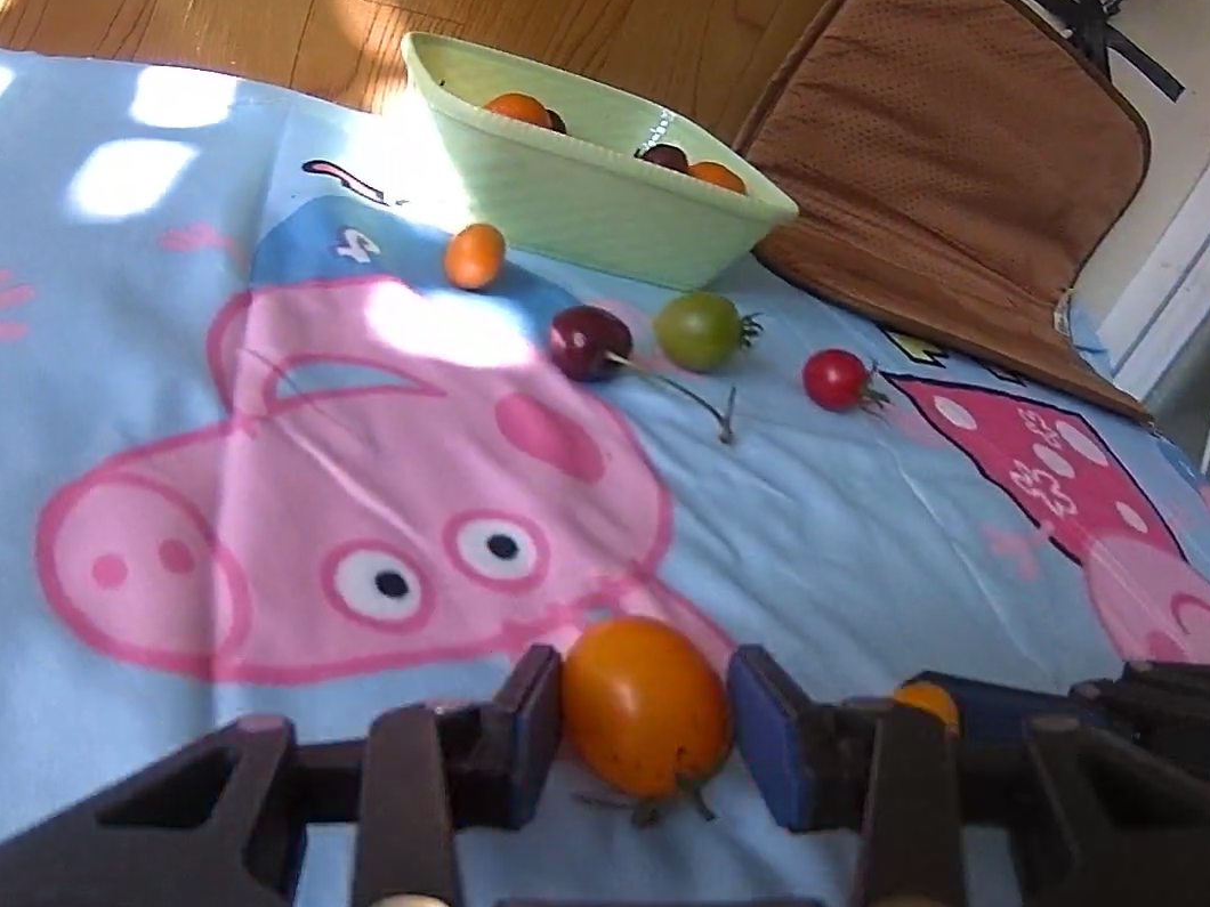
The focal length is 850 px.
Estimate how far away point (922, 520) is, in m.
0.301
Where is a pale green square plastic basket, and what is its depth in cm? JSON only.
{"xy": [571, 197], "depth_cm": 31.8}
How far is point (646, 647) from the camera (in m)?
0.151
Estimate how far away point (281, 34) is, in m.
0.393
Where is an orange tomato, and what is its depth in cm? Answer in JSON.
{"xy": [640, 696], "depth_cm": 14.5}
